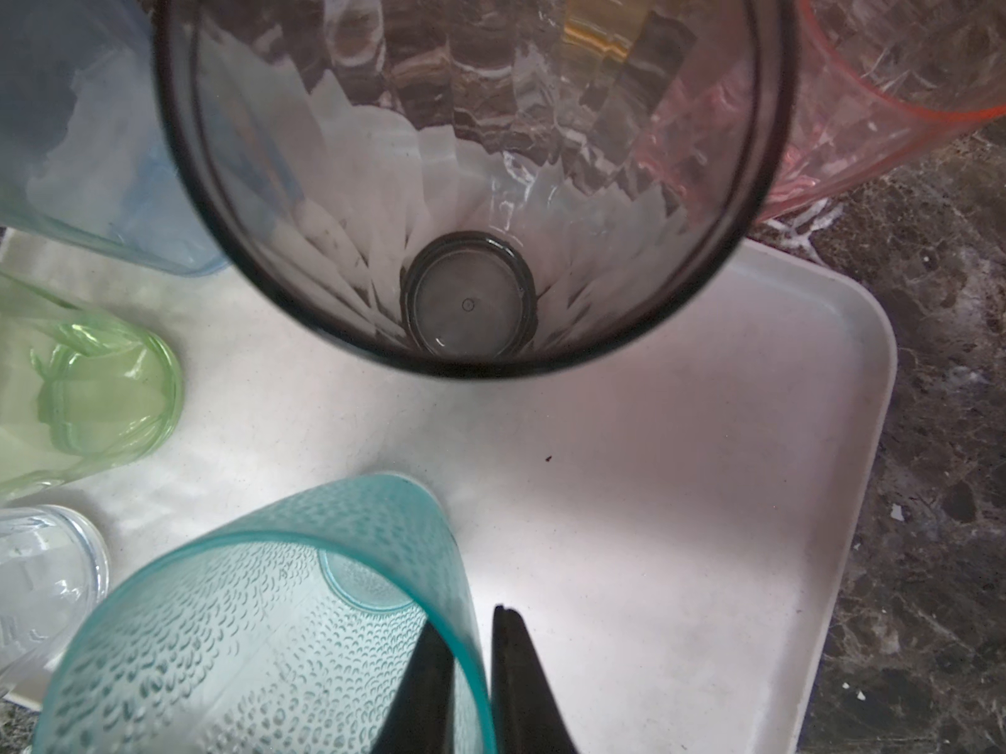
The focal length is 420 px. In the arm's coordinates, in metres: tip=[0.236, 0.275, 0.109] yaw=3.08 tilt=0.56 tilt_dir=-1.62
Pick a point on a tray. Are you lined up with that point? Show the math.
Tray: pixel (649, 485)
Going straight down, the gripper lands at: (473, 532)
Error right in the picture ≈ 0.079 m
Error up in the picture ≈ 0.020 m
Picture right, in the arm's axes = (cos(yaw), sin(yaw)) = (cos(3.08), sin(3.08)) = (-0.998, 0.062)
Picture up, in the arm's axes = (-sin(yaw), cos(yaw)) = (-0.062, -0.998)
Move = error right × picture right + error up × picture up = 0.079 × (-0.998, 0.062) + 0.020 × (-0.062, -0.998) = (-0.080, -0.015) m
Target = tip + move = (0.236, 0.275) + (-0.080, -0.015) = (0.156, 0.260) m
Length of the move = √((-0.080)² + (-0.015)²) = 0.081 m
Lined up (within 0.02 m)? 0.081 ≥ 0.02, so no
